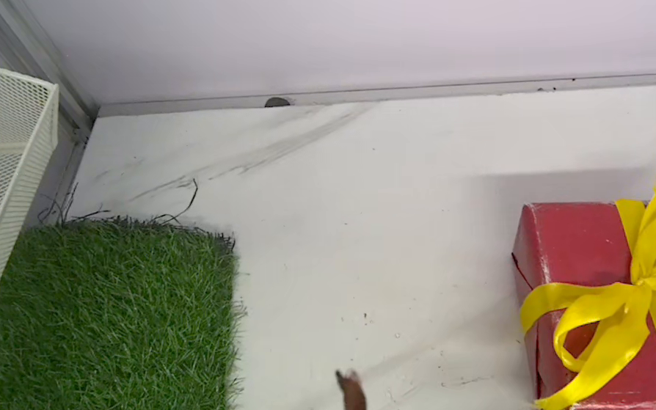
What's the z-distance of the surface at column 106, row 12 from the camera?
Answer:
49.5 centimeters
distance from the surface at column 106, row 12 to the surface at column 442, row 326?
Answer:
42.0 centimeters
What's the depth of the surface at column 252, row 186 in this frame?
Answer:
49.3 centimeters
